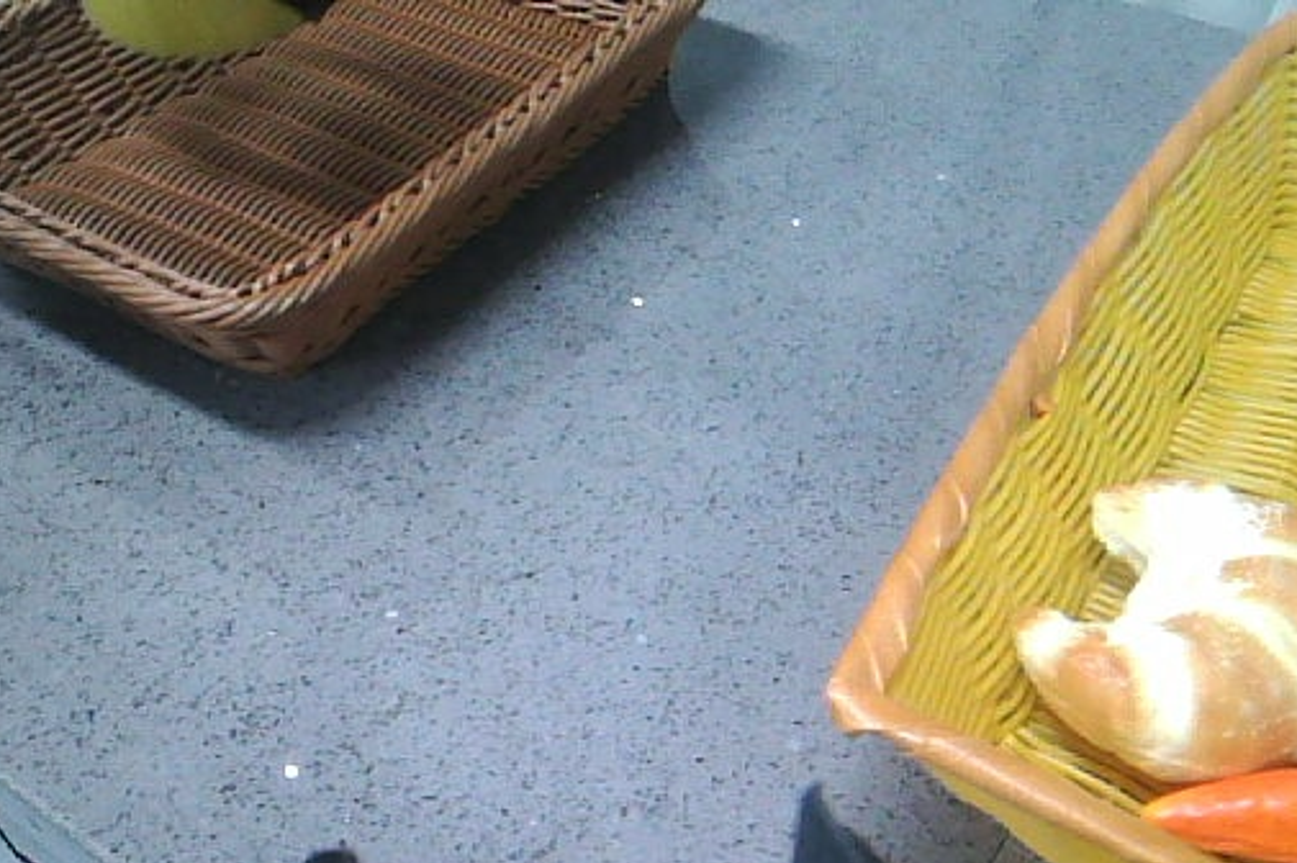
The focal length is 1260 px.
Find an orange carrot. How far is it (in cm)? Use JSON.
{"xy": [1285, 818], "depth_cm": 30.5}
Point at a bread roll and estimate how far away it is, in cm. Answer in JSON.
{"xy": [1208, 630], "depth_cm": 31.9}
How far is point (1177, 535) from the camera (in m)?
0.353
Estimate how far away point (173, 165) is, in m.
0.555
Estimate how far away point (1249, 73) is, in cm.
46.7
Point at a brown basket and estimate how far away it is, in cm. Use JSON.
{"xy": [312, 181], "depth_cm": 54.4}
